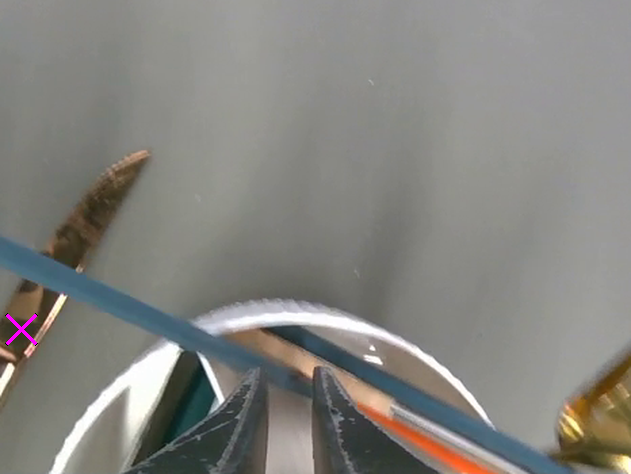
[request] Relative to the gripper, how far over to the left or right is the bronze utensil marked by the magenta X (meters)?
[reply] Left by 0.122 meters.
